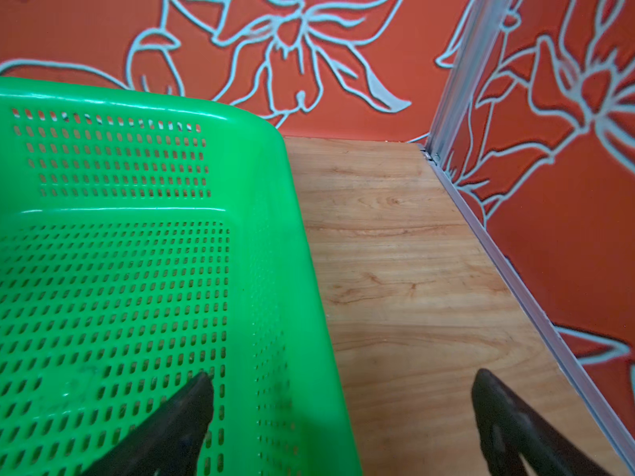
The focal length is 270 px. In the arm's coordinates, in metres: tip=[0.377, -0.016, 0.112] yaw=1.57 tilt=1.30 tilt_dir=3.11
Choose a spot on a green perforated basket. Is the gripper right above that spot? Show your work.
Green perforated basket: pixel (143, 274)
Where the gripper would land: (338, 405)
Offset right in the image ~ -0.159 m
Offset up in the image ~ 0.106 m
Image right, in the arm's axes = (cos(yaw), sin(yaw)) = (cos(1.57), sin(1.57)) = (0.001, 1.000)
Image up, in the arm's axes = (-sin(yaw), cos(yaw)) = (-1.000, 0.001)
Move = offset right * image right + offset up * image up = -0.159 * (0.001, 1.000) + 0.106 * (-1.000, 0.001) = (-0.106, -0.159) m
Goal = tip + move = (0.377, -0.016) + (-0.106, -0.159) = (0.271, -0.175) m
Distance to move = sqrt((-0.106)**2 + (-0.159)**2) = 0.191 m
Lined up (within 0.02 m)? 0.191 >= 0.02, so no
